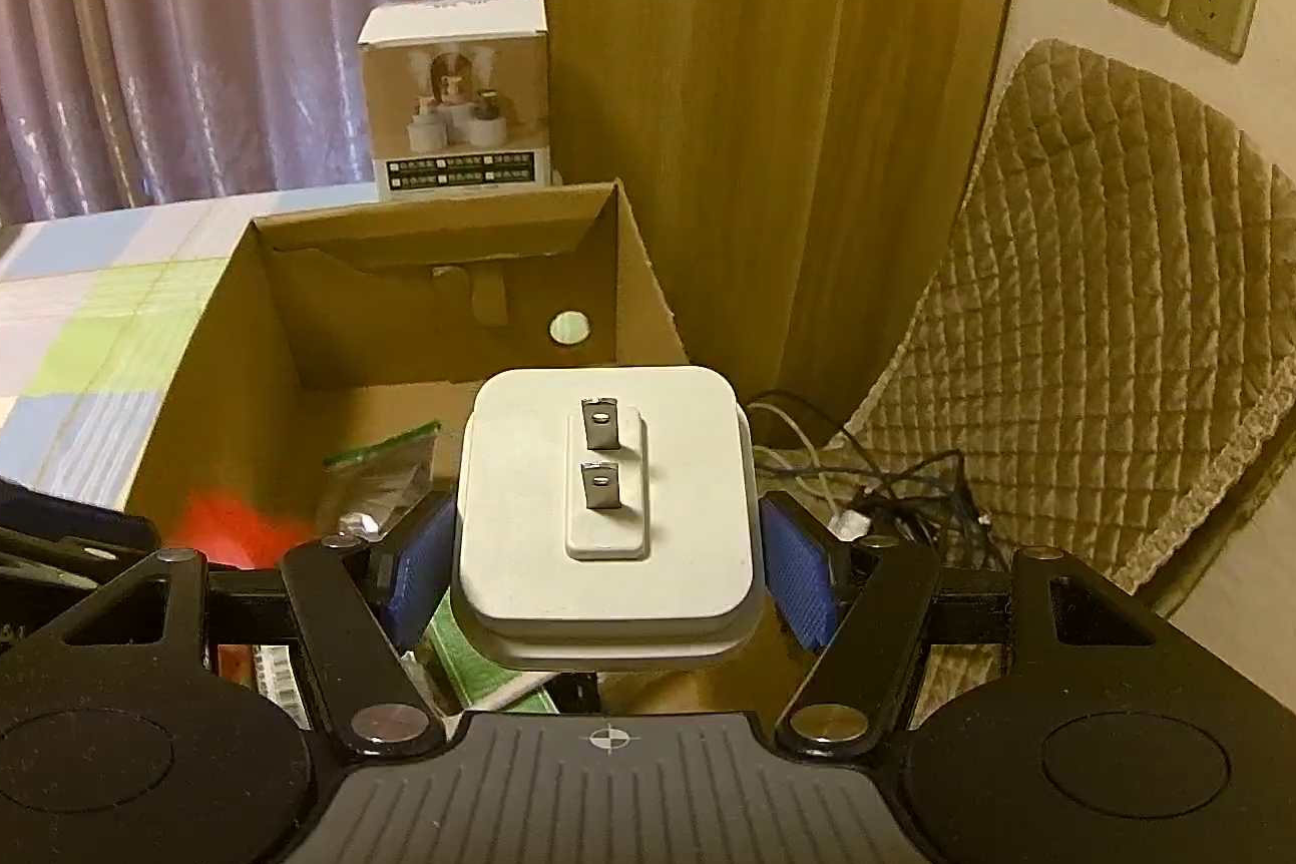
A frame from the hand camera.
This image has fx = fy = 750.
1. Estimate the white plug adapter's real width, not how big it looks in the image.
Approximately 5.1 cm.
